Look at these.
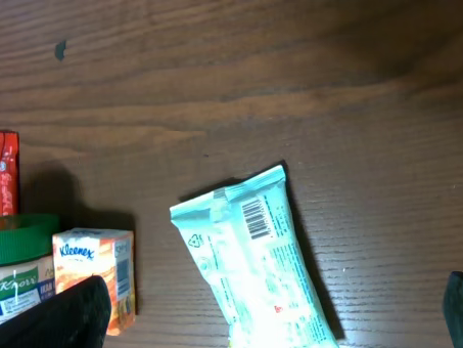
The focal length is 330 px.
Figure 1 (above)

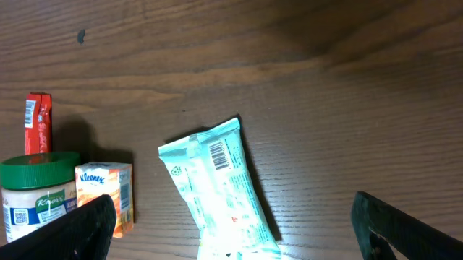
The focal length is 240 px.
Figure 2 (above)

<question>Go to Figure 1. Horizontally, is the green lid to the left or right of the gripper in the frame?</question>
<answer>left</answer>
